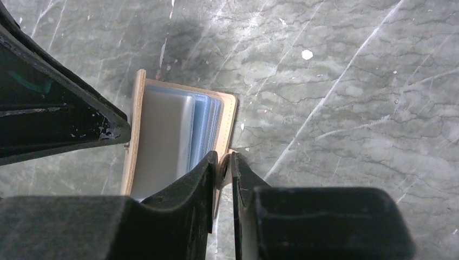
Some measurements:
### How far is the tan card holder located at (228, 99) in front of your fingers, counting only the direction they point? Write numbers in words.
five centimetres

